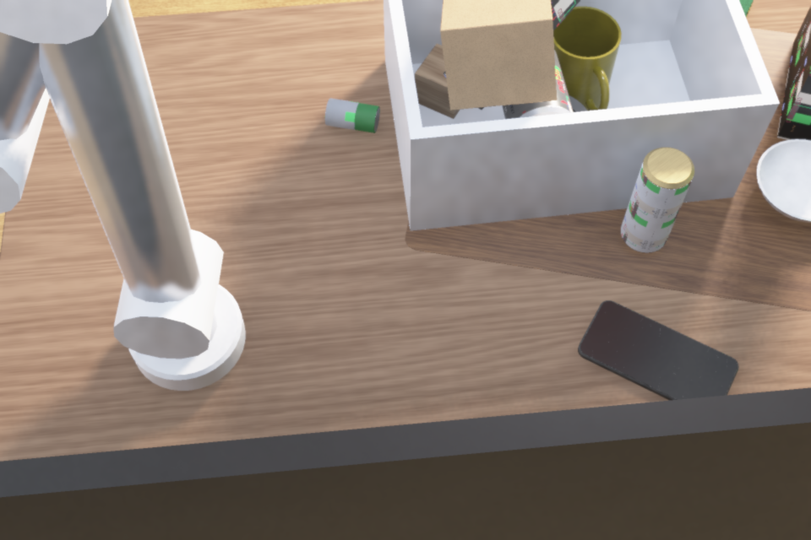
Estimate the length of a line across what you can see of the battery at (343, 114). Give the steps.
Real size ≈ 6.5 cm
Edge pixels: (325, 111), (378, 120)
Size in pixels = √((378 − 325)² + (120 − 111)²) = 54 px
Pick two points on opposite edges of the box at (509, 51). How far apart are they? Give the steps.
Real size ≈ 10.9 cm
Edge pixels: (444, 55), (553, 49)
Size in pixels = √((553 − 444)² + (55 − 49)²) = 109 px
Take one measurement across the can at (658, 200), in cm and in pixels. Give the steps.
Real size ≈ 5.2 cm
Edge pixels: (633, 190), (679, 209)
Size in pixels = √((679 − 633)² + (209 − 190)²) = 50 px
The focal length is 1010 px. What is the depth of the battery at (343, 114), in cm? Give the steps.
Depth = focal length × real size / size in pixels = 1010 × 6.5 / 54 = 121.6 cm
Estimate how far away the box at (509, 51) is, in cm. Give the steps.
Depth = focal length × real size / size in pixels = 1010 × 10.9 / 109 = 101.0 cm
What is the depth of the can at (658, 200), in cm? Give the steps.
Depth = focal length × real size / size in pixels = 1010 × 5.2 / 50 = 105.0 cm
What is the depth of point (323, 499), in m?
0.58
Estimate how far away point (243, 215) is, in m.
1.17
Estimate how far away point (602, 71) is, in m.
1.16
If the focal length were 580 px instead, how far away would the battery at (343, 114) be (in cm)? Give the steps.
Depth = focal length × real size / size in pixels = 580 × 6.5 / 54 = 69.8 cm
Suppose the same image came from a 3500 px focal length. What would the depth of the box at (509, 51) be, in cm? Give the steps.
Depth = focal length × real size / size in pixels = 3500 × 10.9 / 109 = 350.0 cm
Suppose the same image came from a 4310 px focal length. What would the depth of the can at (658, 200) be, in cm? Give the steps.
Depth = focal length × real size / size in pixels = 4310 × 5.2 / 50 = 448.2 cm
